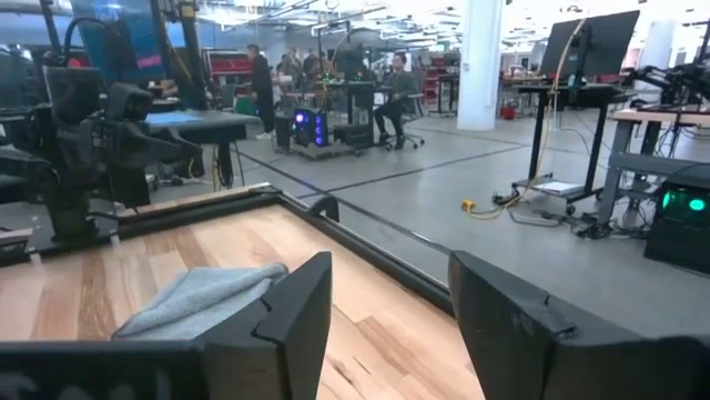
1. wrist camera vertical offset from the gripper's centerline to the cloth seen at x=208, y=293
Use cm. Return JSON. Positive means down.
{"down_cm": 20.0}
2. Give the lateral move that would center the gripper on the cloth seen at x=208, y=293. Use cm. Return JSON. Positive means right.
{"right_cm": -19.0}
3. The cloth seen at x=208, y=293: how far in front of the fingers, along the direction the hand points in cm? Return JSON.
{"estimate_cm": 27.0}
